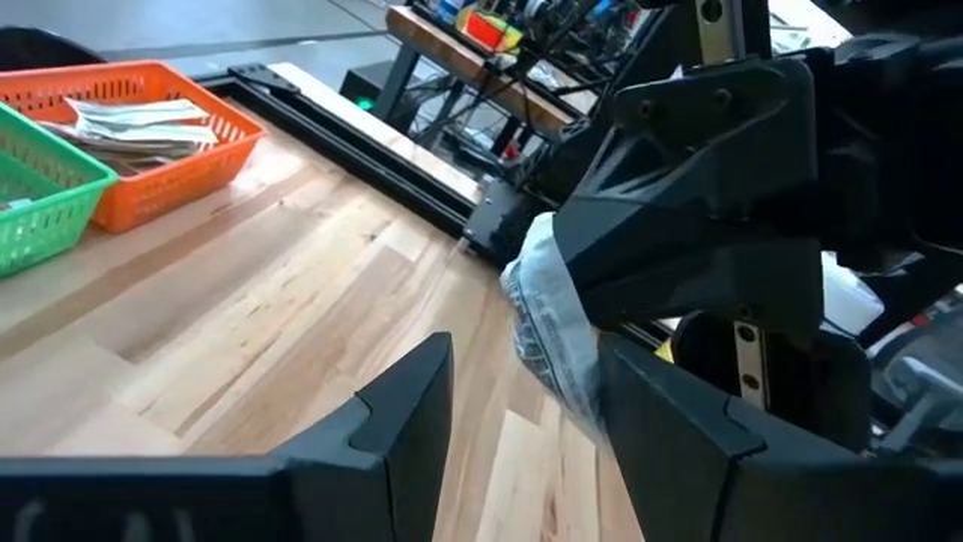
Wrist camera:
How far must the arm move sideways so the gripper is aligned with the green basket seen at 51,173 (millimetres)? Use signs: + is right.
-269
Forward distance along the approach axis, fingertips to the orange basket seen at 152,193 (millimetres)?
224
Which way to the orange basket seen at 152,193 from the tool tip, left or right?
left
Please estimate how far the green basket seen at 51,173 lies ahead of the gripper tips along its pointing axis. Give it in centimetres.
19
